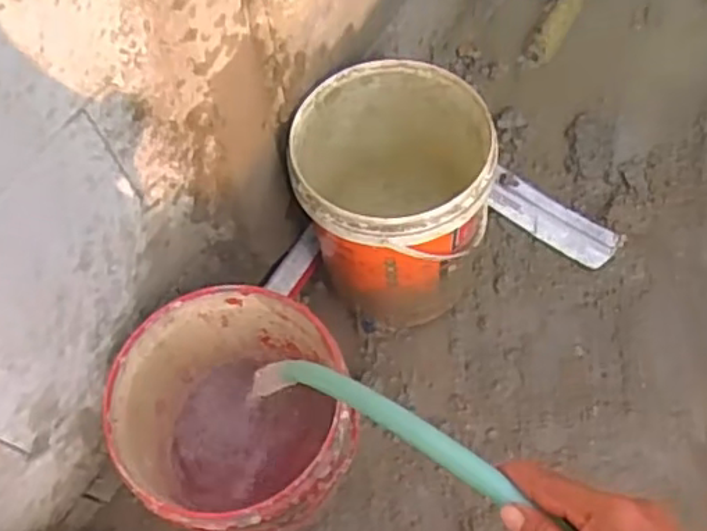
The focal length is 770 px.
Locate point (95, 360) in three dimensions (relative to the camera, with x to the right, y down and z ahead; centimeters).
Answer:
(-36.1, 13.3, 110.5)

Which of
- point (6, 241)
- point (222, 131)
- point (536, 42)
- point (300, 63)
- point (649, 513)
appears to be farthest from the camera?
point (536, 42)

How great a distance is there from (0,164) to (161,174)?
266 millimetres

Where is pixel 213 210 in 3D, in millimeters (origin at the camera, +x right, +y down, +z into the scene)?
(-209, -82, 1171)

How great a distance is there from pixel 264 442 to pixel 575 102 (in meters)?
0.982

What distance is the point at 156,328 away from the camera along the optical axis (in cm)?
111.0

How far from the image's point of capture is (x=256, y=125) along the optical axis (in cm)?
111.8

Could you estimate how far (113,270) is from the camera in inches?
40.38

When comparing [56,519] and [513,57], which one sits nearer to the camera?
[56,519]

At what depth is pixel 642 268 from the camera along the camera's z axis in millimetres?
1468

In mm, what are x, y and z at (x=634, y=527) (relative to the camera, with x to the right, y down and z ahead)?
(144, 134, 390)

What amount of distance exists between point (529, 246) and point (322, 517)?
640 millimetres

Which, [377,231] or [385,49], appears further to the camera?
[385,49]

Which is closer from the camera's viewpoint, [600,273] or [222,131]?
[222,131]

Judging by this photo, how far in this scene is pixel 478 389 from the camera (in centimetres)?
138.2

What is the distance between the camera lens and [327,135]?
1.293 m

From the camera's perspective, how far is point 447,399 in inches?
54.41

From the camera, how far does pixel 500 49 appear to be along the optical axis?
1.749 m

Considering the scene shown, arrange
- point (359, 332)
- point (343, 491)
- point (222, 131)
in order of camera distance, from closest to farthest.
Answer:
point (222, 131) → point (343, 491) → point (359, 332)

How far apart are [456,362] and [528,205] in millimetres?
371

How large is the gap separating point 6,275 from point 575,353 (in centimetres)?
95.9

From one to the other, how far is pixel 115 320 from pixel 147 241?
0.127 metres

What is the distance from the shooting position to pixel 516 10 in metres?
1.793
